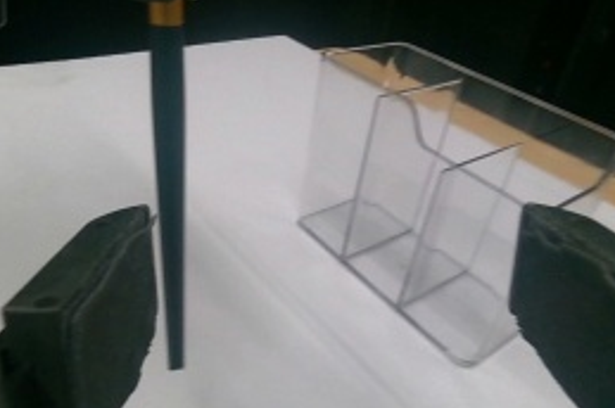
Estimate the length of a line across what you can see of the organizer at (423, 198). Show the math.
Actual size ≈ 11.5 cm
Edge pixels: (365, 280), (490, 81)
Size in the image = √((490 − 365)² + (280 − 81)²) = 235 px
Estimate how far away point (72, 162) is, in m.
0.328
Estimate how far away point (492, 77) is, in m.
1.528
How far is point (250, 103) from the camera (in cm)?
43.7
